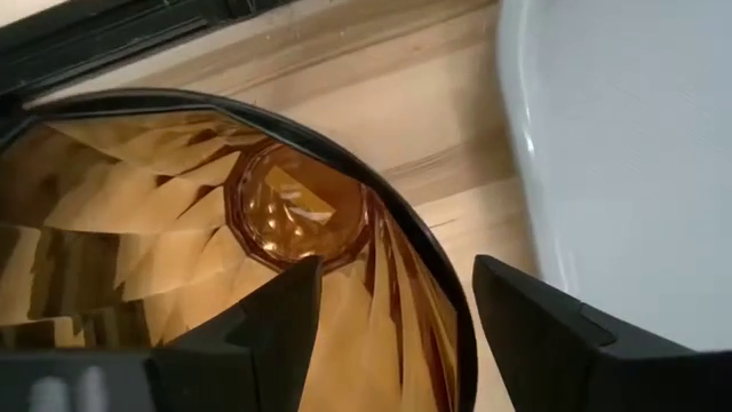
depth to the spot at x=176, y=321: 7 in
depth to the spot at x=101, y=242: 6 in
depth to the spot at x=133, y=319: 6 in
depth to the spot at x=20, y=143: 6 in
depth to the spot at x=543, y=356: 3 in
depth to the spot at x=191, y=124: 6 in
